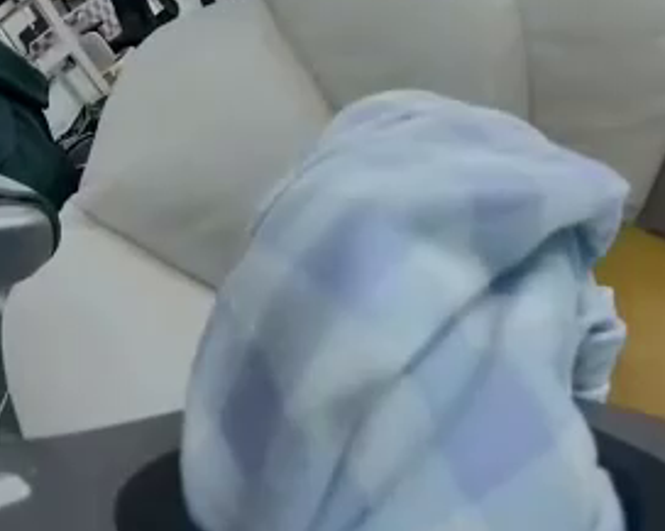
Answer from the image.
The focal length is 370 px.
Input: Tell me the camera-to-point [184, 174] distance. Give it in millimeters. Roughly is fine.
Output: 281 mm
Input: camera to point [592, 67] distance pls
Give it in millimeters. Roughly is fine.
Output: 235 mm
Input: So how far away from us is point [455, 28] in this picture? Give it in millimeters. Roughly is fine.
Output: 253 mm
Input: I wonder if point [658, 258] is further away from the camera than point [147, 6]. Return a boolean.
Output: False
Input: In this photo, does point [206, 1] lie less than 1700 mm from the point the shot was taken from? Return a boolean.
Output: True
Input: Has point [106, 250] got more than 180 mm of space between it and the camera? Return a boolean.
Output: True
